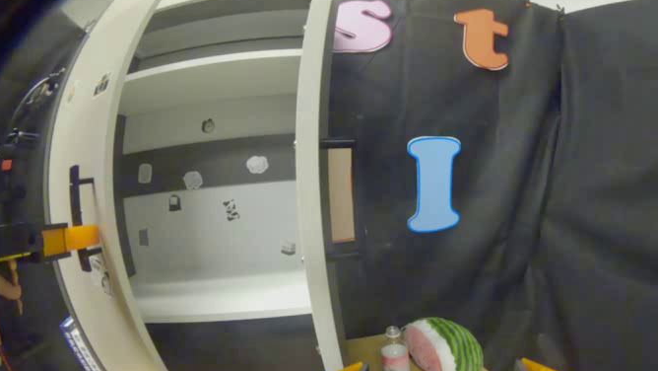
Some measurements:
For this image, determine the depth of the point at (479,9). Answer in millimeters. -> Roughly 820 millimeters.
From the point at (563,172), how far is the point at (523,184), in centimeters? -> It's about 14.2 centimeters.
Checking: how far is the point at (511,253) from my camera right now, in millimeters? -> The camera is 890 millimeters from the point at (511,253).
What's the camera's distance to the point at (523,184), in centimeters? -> Close to 86.3 centimeters.
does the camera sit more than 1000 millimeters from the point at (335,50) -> no
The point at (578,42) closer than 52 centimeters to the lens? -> no
